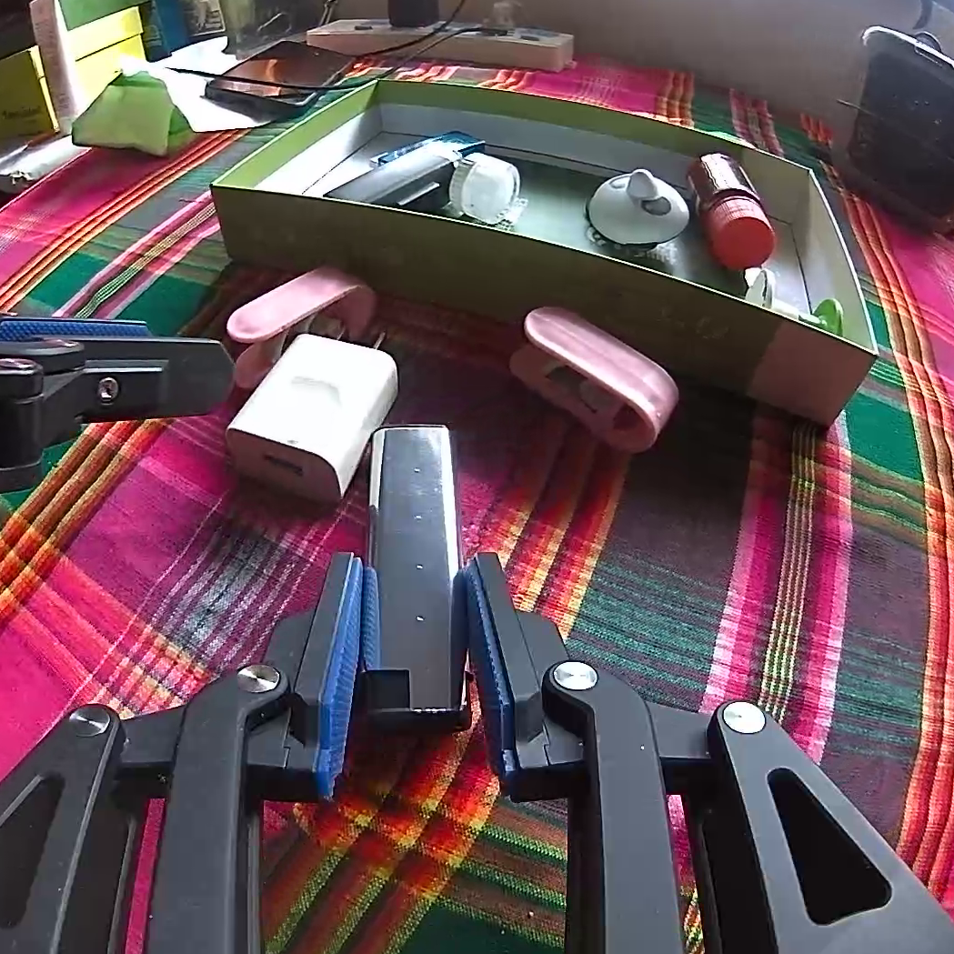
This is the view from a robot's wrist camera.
If the white round gadget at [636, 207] is struck on the side facing away from the white charger, which way does it get knocked from the camera's view, left or right?
A. right B. left
B. left
Were the white round gadget swapped with the white charger, would the white round gadget move toward the right side of the frame?
A. no B. yes
A. no
Suppose the green cardboard box at [676, 306] gets nudged to the left in the picture; would it end up more centred?
A. yes B. no
A. yes
A gripper starting at the camera moves straight at a fixed speed. Which of the white round gadget or the white charger takes less time to reach?
A. the white round gadget B. the white charger
B. the white charger
Suppose a camera move to centre the green cardboard box at [676, 306] is too large. Which side of centre will the green cardboard box at [676, 306] end up on, left or right?
A. left B. right
A. left
Suppose the gripper picks items starting from the bottom of the frame and working up. Which of the white round gadget or the white charger does it pick second?
A. the white charger B. the white round gadget
B. the white round gadget
